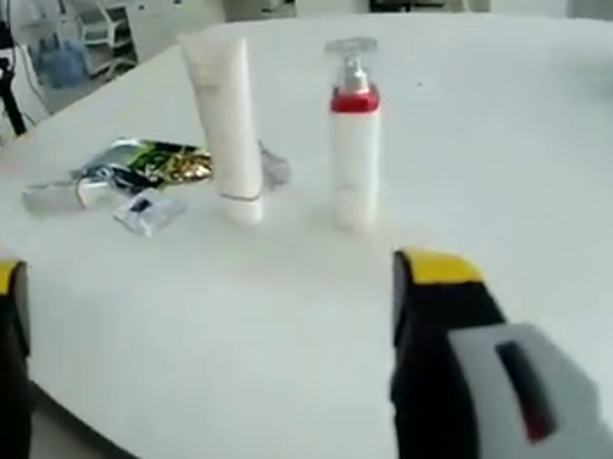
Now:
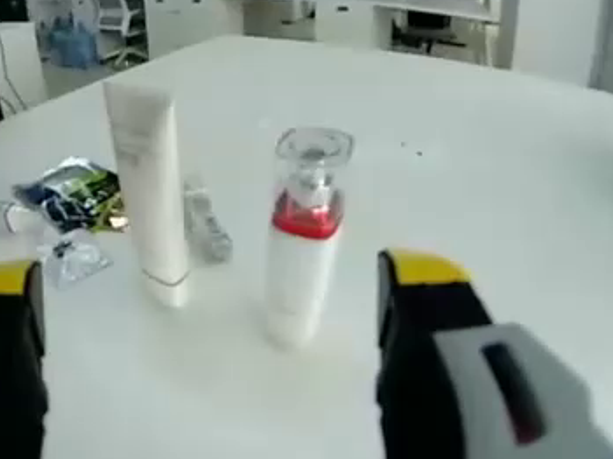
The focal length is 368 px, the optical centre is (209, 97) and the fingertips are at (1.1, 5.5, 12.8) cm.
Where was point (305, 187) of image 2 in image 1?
[350, 75]
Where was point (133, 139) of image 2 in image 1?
[211, 74]
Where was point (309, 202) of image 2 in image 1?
[354, 88]
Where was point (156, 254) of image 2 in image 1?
[235, 175]
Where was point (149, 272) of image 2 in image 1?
[228, 194]
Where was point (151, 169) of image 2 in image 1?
[227, 100]
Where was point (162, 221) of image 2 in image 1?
[238, 145]
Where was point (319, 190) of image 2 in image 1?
[360, 75]
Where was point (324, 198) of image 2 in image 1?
[365, 82]
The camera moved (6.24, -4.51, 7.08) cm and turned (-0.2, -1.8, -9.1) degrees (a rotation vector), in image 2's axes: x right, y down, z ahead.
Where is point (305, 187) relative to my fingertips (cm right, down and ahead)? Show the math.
Same point in image 1: (350, 75)
Lens distortion: small
With the camera's turn undone = (350, 75) rotated by (0.2, 1.8, 9.1) degrees = (365, 97)
Parallax in y = 97 − 187 = -90 px
Pixels from centre = 97 − 97 = 0 px
Depth = (focal length × move down − pixels from centre × move ahead) ÷ parallax = (368 × (-4.51) − 0 × 7.08) ÷ (-90) = (-1659.68 − 0) ÷ (-90) = -1659.68 ÷ (-90) = 18.4 cm
Right of the camera ≈ 5.0 cm
Down from the camera ≈ 4.8 cm
From the fingertips = (right, down, depth) − fingertips = (5.0, 4.8, 18.4) − (1.1, 5.5, 12.8) = (3.9, -0.7, 5.6) cm
Would closing now pinch that exact spot? no
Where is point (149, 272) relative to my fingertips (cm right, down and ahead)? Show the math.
Same point in image 1: (228, 194)
Lens distortion: too large to triangulate
Depth by eye ≈ 25.9 cm
Right of the camera ≈ -4.6 cm
Down from the camera ≈ 13.6 cm
From the fingertips = (right, down, depth) − fingertips = (-4.6, 13.6, 25.9) − (1.1, 5.5, 12.8) = (-5.7, 8.1, 13.1) cm
Would closing now pinch that exact spot? no
